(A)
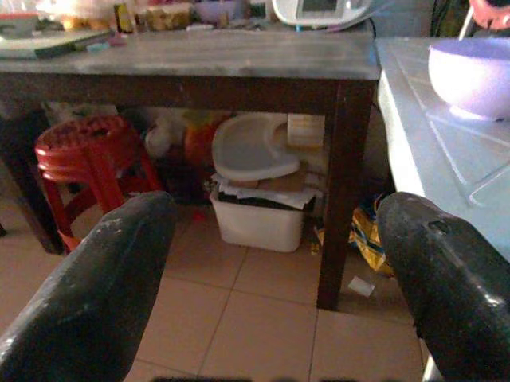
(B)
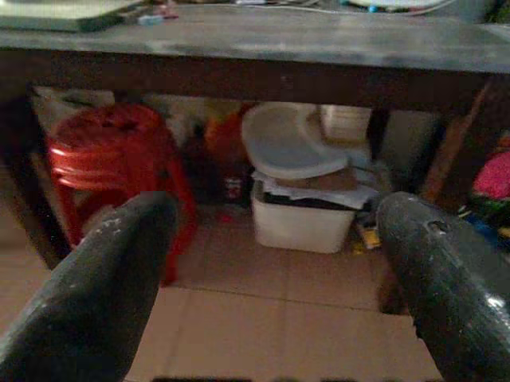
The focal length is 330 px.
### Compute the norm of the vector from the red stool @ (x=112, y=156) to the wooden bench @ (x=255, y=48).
It comes to 412 millimetres.

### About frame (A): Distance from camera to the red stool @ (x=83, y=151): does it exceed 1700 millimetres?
no

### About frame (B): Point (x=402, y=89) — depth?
502 millimetres, roughly.

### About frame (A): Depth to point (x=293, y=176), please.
Depth: 1032 millimetres.

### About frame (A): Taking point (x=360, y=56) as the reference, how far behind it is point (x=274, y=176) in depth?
That's about 442 millimetres.

